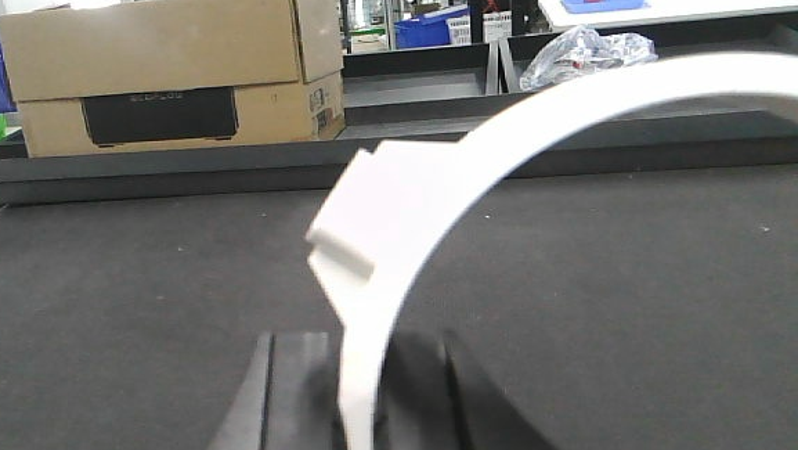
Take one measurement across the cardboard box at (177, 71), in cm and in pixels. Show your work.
True size: about 50.5 cm
Edges: (10, 83), (341, 60)
Size in the image = sqrt((341 - 10)^2 + (83 - 60)^2) = 332 px
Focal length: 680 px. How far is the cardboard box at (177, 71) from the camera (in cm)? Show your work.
Depth = focal length * true size / size in the image = 680 * 50.5 / 332 = 103.4 cm
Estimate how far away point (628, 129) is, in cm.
88.2
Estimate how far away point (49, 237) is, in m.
0.980
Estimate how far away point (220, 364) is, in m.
0.657
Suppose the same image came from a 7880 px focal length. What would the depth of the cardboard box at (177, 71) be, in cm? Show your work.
Depth = focal length * true size / size in the image = 7880 * 50.5 / 332 = 1198.6 cm
